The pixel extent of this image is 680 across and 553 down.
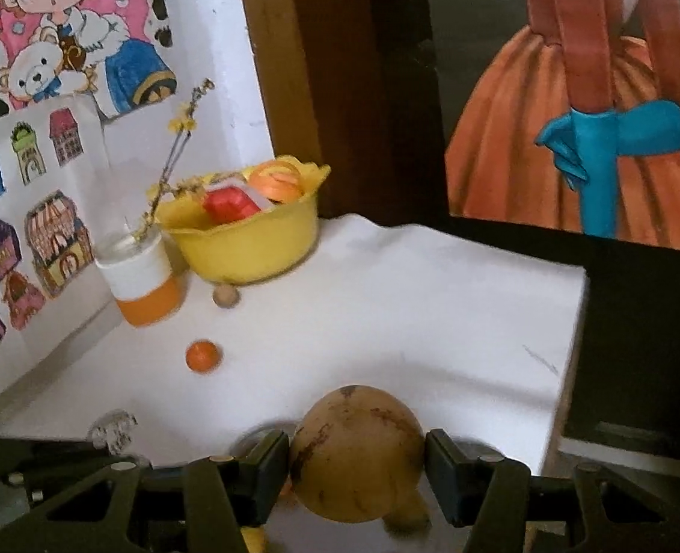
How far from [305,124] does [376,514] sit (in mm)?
547

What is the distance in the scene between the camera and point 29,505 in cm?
12.2

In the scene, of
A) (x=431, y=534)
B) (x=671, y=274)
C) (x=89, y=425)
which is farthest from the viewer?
(x=671, y=274)

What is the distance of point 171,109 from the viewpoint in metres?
0.544

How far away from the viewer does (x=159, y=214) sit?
1.765ft

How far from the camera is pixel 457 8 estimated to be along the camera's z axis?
0.596m

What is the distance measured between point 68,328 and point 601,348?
0.903 m

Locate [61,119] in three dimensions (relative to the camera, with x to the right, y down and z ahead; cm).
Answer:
(-30.7, -18.3, 40.9)

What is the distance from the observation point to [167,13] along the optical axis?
49.6 centimetres

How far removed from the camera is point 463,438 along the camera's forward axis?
0.290m

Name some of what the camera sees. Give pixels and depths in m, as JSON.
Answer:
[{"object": "shiny tray", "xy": [352, 540], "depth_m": 0.240}, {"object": "larger yellow-brown round fruit", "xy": [356, 453], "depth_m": 0.123}, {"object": "small orange fruit", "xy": [203, 357], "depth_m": 0.400}, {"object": "small brown ball", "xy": [226, 296], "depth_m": 0.490}, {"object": "white-and-orange cup", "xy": [142, 284], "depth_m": 0.465}]

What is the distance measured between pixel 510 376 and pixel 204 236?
0.327m

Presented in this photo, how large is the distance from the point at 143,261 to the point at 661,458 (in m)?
1.125

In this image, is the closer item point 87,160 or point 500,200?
point 87,160

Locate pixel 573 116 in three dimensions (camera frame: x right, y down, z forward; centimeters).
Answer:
(35.5, -25.8, 60.1)

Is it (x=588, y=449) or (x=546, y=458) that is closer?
(x=546, y=458)

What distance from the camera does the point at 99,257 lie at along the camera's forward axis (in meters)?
0.457

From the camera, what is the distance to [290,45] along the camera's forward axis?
0.534 metres
